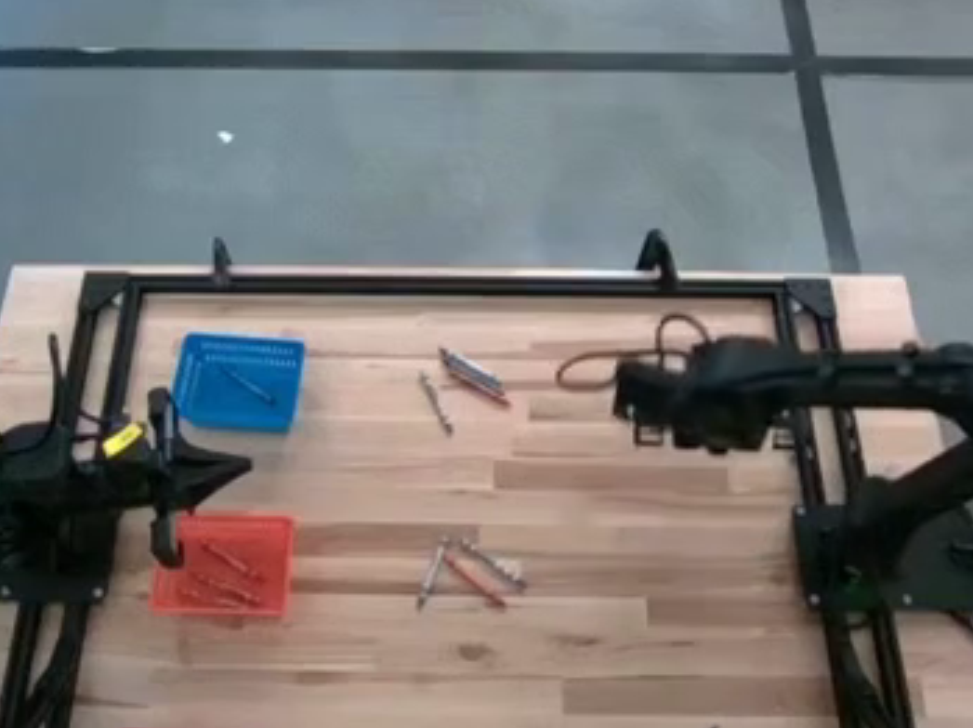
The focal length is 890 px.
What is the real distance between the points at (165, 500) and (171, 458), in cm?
4.7
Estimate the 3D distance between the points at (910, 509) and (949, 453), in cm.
7.4
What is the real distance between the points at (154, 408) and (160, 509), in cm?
10.2
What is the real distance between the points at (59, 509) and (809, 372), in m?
0.703
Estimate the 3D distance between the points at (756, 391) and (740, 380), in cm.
1.8
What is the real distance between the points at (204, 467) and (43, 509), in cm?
15.7
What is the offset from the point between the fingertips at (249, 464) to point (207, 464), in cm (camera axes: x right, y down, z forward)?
-4.1, 0.0, -0.7
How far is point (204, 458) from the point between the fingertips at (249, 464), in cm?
4.4
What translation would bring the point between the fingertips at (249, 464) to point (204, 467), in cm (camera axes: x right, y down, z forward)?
-4.5, 0.3, -0.1
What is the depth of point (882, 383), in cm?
71.2
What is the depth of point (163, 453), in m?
0.893
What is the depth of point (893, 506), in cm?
86.4
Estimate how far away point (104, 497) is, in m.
0.859
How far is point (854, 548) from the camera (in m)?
0.919
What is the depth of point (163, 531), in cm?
83.5
